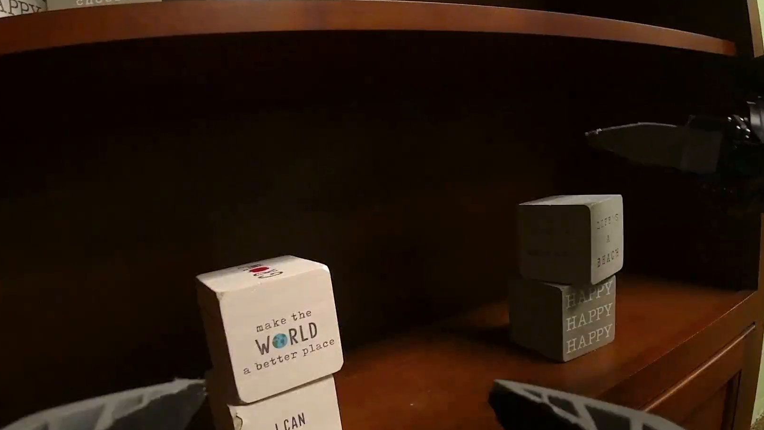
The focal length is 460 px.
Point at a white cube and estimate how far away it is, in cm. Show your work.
Location: (569, 237)
Edges: (518, 241), (622, 239)
Size in the image = sqrt((622 - 518)**2 + (241 - 239)**2) = 104 px
Physical size ~ 9.6 cm
Distance = focal length * physical size / size in the image = 460 * 9.6 / 104 = 42.5 cm
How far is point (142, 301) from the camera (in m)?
0.48
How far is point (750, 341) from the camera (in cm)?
48.0
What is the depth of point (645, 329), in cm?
45.8
